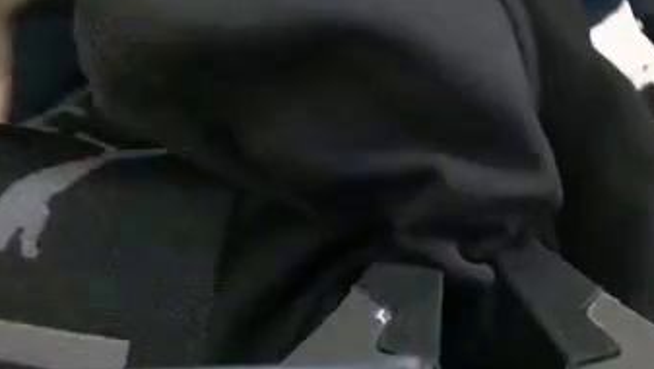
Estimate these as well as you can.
Q1. Find the depth of pixel (282, 239). (in cm)
A1. 10.6 centimetres

Q2. Report the depth value at pixel (129, 20). (in cm)
A2. 9.7 centimetres

Q3. Pixel (352, 265) is less than 20 centimetres from camera, true? (Y/N)
A3. Y

Q4. Would you say pixel (620, 195) sits under 5 centimetres away from the camera? (Y/N)
A4. N

Q5. distance from camera to pixel (369, 212)? (in cm)
A5. 9.7 centimetres

